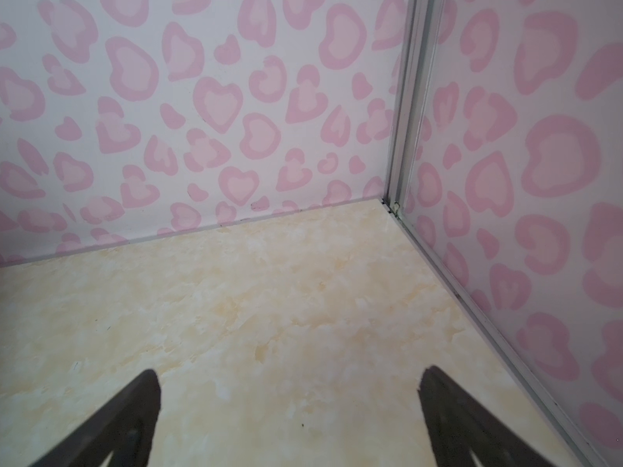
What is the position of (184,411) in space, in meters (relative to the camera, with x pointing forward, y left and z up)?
(0.249, 0.128, -0.166)

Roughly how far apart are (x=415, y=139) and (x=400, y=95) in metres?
0.070

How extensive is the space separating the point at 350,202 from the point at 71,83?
47.3 centimetres

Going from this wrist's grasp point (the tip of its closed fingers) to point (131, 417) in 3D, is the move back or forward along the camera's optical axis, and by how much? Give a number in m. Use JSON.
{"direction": "back", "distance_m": 0.021}

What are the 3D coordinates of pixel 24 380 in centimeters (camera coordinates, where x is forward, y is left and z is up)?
(26.8, 33.2, -15.9)

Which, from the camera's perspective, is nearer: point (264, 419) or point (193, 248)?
point (264, 419)

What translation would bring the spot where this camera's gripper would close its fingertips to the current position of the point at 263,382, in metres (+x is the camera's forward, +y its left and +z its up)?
(0.175, 0.042, -0.095)

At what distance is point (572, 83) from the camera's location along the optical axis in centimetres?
24.0

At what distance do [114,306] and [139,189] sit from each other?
191mm

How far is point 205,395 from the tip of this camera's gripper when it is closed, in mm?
221

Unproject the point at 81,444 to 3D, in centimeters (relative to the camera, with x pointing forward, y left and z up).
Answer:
(5.8, 5.6, -4.8)

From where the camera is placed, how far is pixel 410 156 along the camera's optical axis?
47.2 cm

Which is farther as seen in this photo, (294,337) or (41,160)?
(41,160)

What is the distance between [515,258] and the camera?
0.318 metres

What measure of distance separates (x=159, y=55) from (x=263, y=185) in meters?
0.234

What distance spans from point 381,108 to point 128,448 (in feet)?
1.592

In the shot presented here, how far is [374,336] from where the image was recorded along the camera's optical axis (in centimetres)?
30.6

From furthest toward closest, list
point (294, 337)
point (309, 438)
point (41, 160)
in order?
point (41, 160) → point (294, 337) → point (309, 438)

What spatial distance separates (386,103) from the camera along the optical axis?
44.7 cm

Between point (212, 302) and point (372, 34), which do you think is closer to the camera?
point (212, 302)

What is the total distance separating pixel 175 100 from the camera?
0.373m

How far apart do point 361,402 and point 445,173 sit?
12.47 inches

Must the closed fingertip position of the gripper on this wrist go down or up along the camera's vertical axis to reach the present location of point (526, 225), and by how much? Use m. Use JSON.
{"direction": "up", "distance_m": 0.059}

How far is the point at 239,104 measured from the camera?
0.396 meters

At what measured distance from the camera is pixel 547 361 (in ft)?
0.978

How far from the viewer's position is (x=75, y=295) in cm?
35.8

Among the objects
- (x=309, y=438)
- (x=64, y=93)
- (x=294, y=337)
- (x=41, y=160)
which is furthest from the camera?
(x=41, y=160)
